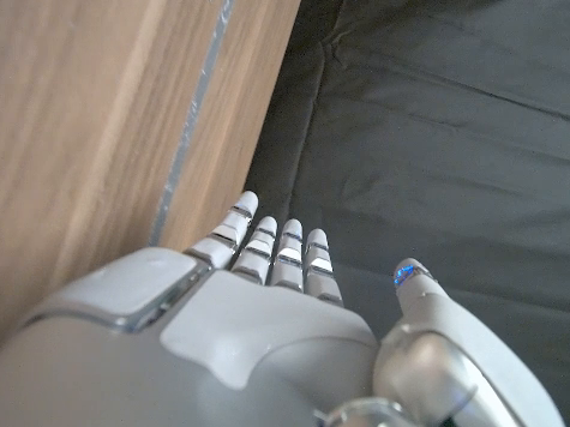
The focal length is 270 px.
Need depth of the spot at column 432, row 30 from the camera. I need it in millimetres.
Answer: 510 mm.
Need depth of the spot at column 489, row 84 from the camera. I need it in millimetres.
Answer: 496 mm.
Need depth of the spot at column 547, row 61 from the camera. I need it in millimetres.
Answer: 491 mm.
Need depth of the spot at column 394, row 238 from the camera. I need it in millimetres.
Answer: 489 mm.
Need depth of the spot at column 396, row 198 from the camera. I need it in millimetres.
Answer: 492 mm.
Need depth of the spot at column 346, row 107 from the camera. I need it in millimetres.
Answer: 512 mm.
